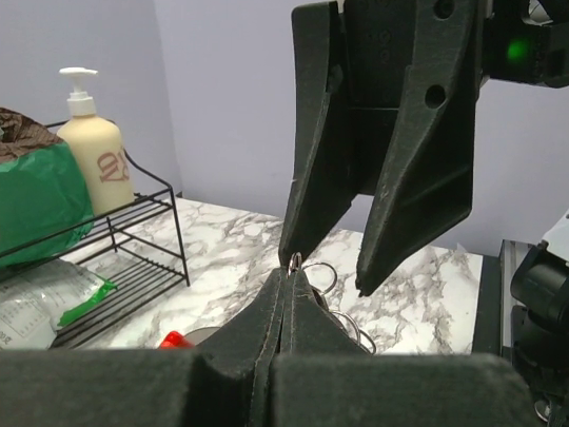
Question: Is the separation between the surface at 10,383 and the camera under 1 centimetre? Yes or no?
Answer: no

Question: Compare the surface at 451,76 with the surface at 216,69: which one is closer to the camera?
Answer: surface at 451,76

Question: Of the two, the surface at 463,3 and the surface at 434,315, which is closest to the camera?
Answer: surface at 463,3

